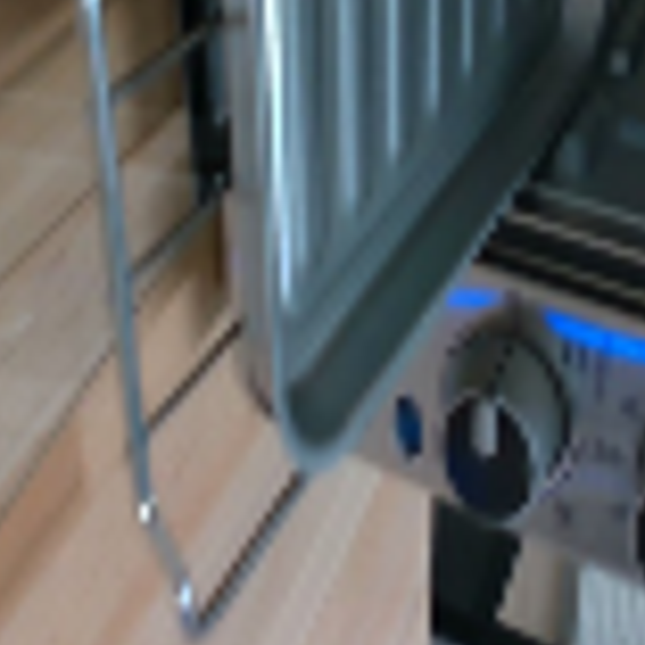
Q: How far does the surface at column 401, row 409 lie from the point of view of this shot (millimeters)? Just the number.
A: 328
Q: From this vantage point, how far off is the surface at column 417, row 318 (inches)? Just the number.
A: 9.2
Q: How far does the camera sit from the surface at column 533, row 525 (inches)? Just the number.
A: 12.6
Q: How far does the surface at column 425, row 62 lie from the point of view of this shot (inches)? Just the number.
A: 9.6
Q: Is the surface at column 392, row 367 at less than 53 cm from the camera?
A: yes
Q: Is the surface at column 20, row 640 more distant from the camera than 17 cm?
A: yes
